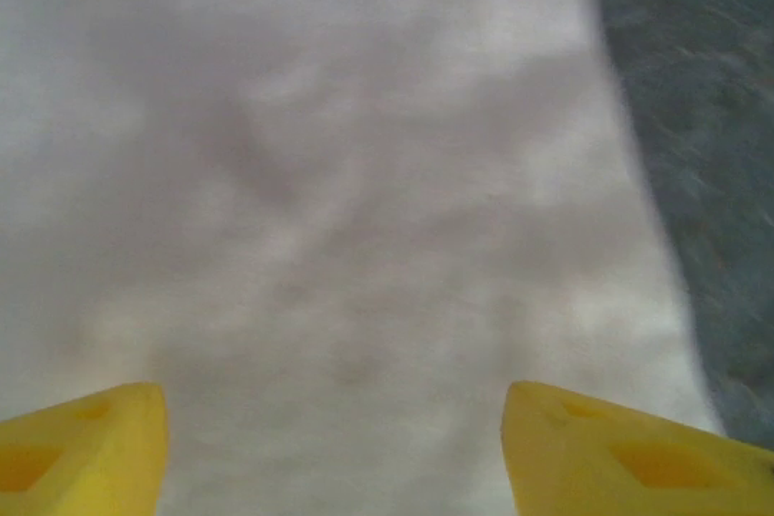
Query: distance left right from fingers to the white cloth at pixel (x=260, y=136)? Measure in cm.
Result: left 1.4 cm
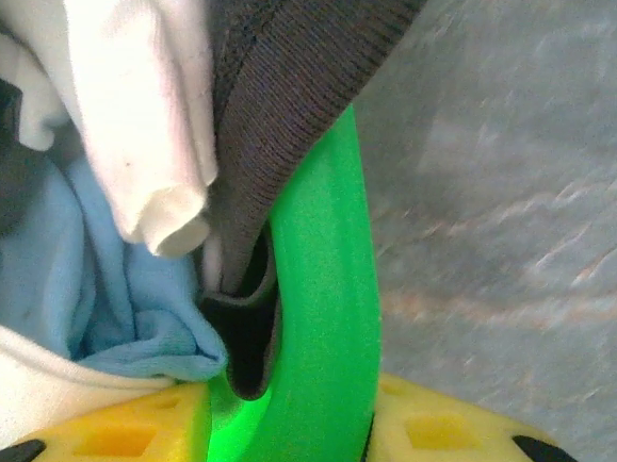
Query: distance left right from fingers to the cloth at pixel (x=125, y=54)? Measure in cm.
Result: left 2.4 cm
